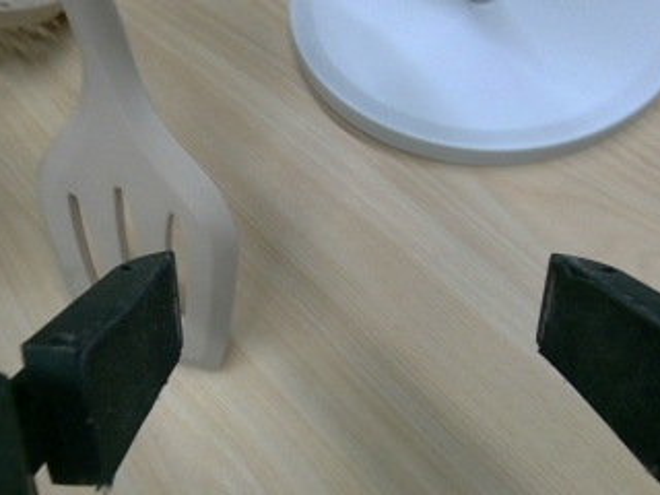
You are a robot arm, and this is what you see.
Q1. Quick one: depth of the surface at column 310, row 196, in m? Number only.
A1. 0.215

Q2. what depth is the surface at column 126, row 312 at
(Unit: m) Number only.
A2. 0.072

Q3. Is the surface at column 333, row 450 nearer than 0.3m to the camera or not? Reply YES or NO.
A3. YES

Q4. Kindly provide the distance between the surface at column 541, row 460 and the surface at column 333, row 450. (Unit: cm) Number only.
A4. 7.7

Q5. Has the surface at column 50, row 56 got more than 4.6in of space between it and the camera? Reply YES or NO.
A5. YES

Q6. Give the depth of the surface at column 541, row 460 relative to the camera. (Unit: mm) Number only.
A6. 166

